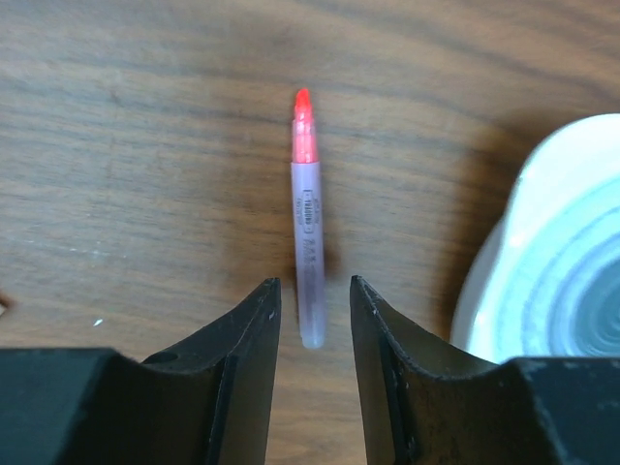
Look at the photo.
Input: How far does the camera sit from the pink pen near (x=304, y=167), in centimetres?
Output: 14
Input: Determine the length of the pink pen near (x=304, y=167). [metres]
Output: 0.11
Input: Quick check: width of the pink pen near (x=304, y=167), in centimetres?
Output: 1
